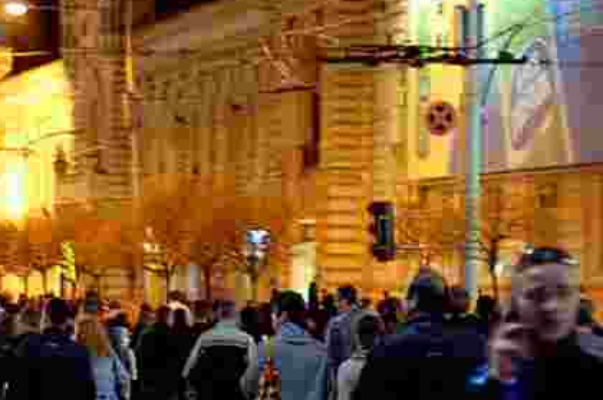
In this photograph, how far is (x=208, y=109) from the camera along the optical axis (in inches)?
2631

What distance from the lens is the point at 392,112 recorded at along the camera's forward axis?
56728mm

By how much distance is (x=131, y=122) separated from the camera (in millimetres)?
64497

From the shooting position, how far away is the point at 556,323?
24.1ft

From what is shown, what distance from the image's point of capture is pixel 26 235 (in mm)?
71562

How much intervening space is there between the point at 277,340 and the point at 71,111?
203 feet

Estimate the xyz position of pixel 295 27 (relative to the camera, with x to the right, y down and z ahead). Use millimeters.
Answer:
(-158, -4158, 59473)

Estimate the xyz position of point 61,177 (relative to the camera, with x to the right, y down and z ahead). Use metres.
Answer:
(-7.64, -0.73, 77.93)

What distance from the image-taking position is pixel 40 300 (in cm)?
3127

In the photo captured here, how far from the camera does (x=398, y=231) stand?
50.7 metres

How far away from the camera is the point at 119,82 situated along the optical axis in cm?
7425

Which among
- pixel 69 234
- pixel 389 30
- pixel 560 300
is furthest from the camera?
pixel 69 234

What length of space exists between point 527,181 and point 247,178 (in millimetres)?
15805

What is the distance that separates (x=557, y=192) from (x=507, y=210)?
1250mm

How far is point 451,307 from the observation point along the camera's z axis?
13162 mm

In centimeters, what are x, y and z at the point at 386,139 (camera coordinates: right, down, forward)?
(198, -140, 5712)

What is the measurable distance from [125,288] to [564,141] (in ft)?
89.0

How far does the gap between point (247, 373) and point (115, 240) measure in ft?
152

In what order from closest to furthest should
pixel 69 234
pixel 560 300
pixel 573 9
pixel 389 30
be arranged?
pixel 560 300 < pixel 573 9 < pixel 389 30 < pixel 69 234

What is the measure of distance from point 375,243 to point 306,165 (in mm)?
24143

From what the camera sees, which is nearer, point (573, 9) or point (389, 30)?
point (573, 9)

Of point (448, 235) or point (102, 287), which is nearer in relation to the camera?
point (448, 235)
